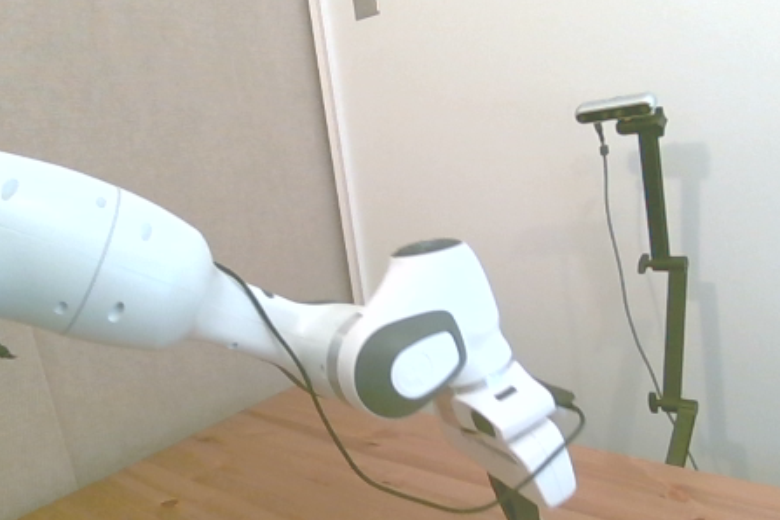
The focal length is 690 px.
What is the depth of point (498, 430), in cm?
60.7
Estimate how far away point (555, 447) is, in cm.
61.5
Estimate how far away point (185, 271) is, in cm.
46.9
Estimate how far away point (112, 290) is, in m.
0.440
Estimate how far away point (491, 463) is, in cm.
69.7
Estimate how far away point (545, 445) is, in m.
0.612
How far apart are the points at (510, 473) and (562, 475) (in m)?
0.062
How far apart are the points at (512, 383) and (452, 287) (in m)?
0.111
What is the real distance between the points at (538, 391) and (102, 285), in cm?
37.9
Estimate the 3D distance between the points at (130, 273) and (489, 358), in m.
0.329
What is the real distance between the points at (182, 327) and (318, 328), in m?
0.172
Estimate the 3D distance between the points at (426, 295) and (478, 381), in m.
0.099
